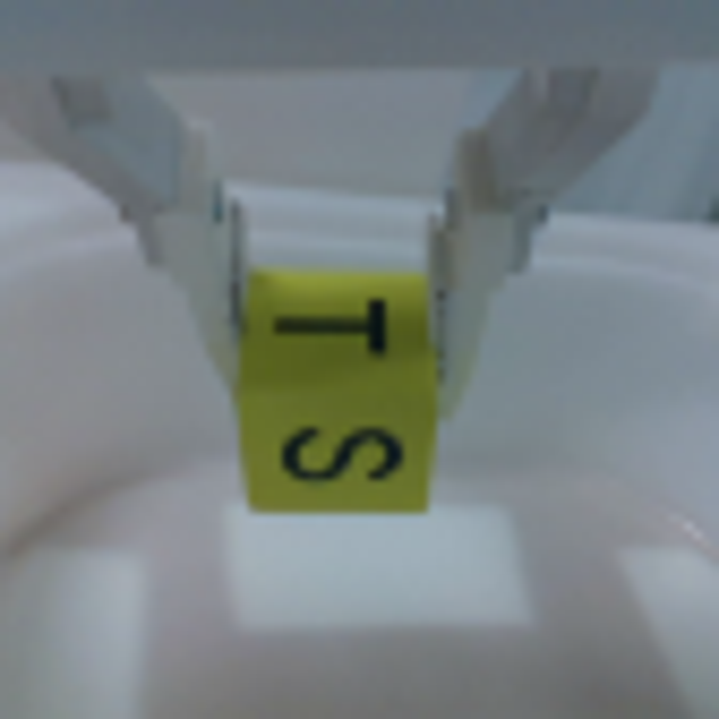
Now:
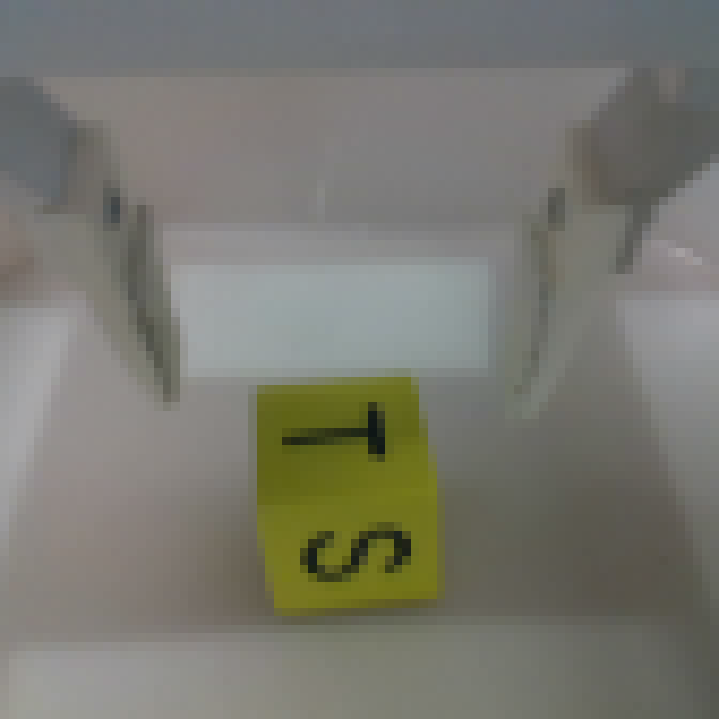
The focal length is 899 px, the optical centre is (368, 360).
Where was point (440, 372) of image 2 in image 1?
[488, 630]
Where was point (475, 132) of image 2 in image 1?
[498, 404]
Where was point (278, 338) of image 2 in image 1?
[337, 592]
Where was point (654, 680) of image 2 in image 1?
out of view
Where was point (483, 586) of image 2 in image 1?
out of view
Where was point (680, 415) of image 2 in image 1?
[685, 673]
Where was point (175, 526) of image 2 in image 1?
out of view
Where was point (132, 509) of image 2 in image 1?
out of view
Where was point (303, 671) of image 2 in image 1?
out of view
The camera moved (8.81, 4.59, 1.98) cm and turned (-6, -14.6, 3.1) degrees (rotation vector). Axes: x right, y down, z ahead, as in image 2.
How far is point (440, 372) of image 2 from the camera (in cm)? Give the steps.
Match in image 1: (488, 630)
Lens distortion: small
Corrected for the turn = (488, 630) rotated by (6, 14.6, -3.1) degrees = (741, 532)
Parallax in x = 741 − 440 = 301 px
Pixels from centre = 741 − 368 = 373 px
Depth = (focal length × move right − pixels from centre × move ahead) ÷ parallax = (899 × 8.81 − 373 × 1.98) ÷ 301 = (7920.19 − 738.54) ÷ 301 = 7181.65 ÷ 301 = 23.9 cm
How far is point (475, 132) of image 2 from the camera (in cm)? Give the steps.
Match in image 1: (498, 404)
Lens distortion: small
Corrected for the turn = (498, 404) rotated by (6, 14.6, -3.1) degrees = (747, 295)
Parallax in x = 747 − 475 = 272 px
Pixels from centre = 747 − 368 = 379 px
Depth = (focal length × move right − pixels from centre × move ahead) ÷ parallax = (899 × 8.81 − 379 × 1.98) ÷ 272 = (7920.19 − 750.42) ÷ 272 = 7169.77 ÷ 272 = 26.4 cm
